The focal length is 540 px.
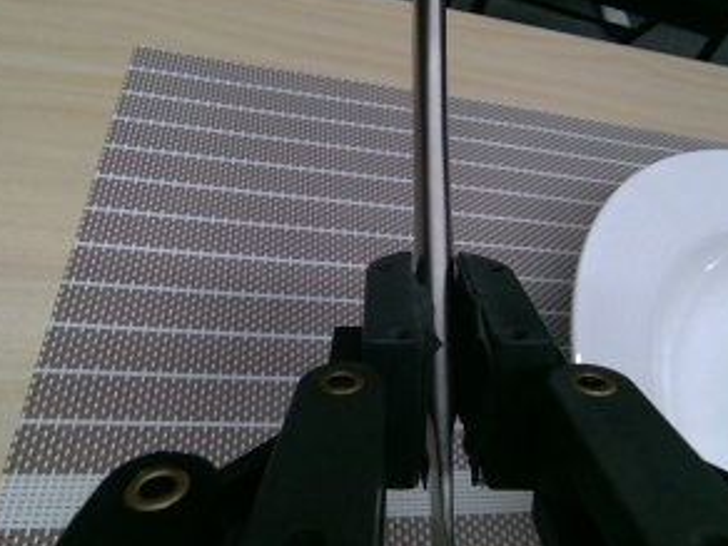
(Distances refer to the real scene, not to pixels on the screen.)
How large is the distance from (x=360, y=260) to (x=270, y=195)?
37 mm

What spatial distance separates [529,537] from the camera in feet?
0.458

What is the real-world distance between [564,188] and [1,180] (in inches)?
7.63

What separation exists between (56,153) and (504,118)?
0.168 m

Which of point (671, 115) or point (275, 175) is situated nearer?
point (275, 175)

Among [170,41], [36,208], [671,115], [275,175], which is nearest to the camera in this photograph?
[36,208]

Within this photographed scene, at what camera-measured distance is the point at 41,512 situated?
12.3cm

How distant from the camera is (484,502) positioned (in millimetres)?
142

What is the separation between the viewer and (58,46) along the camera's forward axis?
19.6cm

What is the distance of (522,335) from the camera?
81 mm

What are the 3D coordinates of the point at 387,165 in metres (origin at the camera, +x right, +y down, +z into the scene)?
(0.009, -0.039, 0.199)

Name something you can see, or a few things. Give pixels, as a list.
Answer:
- thin metal utensil [430,125]

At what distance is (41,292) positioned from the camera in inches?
5.85

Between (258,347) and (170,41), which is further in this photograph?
(170,41)

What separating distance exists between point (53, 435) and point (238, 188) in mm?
88

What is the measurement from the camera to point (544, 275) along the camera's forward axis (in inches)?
7.39

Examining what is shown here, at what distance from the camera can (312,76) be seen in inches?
8.52

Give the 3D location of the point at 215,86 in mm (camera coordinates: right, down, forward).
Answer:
(-54, -69, 202)
